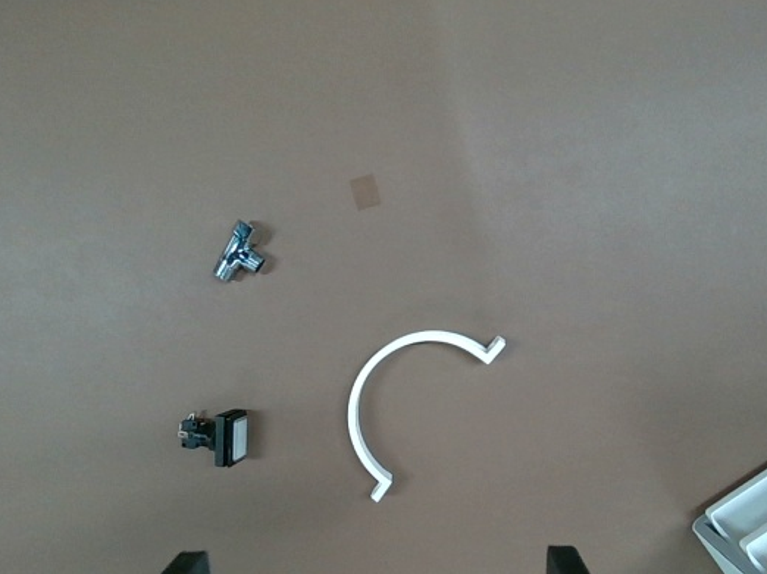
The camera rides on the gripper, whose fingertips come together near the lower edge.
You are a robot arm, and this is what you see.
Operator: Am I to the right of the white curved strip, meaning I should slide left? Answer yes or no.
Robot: no
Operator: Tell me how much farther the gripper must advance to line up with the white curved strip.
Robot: 14.6 in
